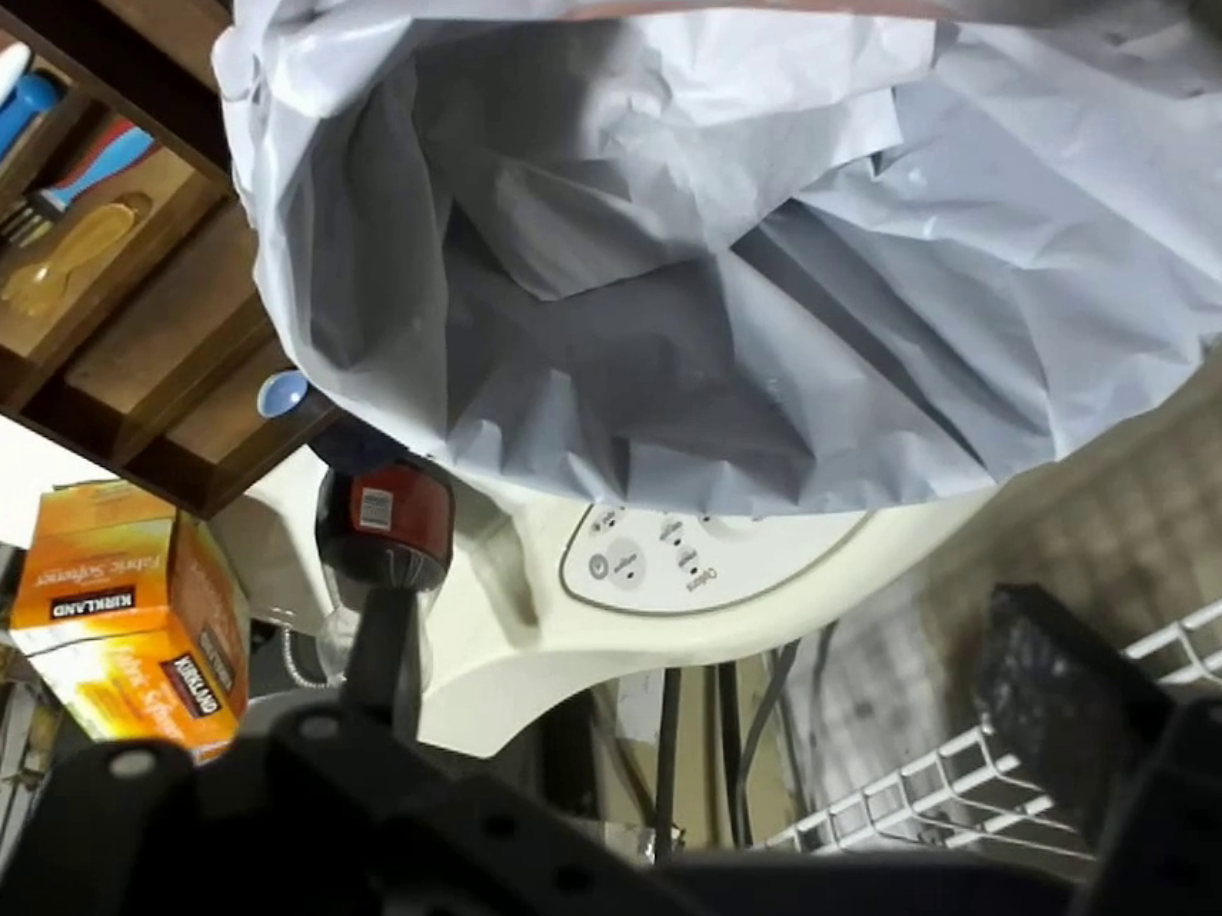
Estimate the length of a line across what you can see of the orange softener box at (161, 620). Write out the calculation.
Actual span ≈ 17.7 cm
Edges: (19, 592), (248, 638)
Apparent span = sqrt((248 - 19)^2 + (638 - 592)^2) = 234 px
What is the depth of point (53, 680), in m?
0.72
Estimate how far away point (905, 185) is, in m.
0.42
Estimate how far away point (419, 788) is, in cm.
9.9
